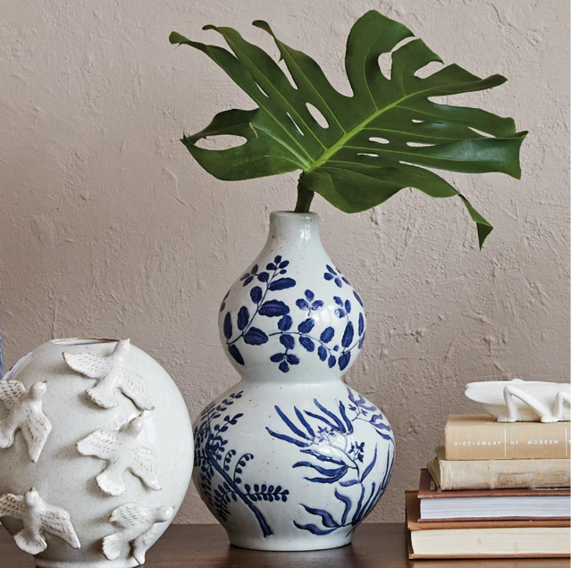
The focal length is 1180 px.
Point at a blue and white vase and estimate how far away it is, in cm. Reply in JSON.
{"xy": [293, 405], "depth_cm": 127.9}
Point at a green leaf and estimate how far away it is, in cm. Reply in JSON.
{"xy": [357, 123], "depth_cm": 132.7}
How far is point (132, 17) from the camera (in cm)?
160.2
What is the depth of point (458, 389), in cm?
156.9
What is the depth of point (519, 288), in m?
1.57
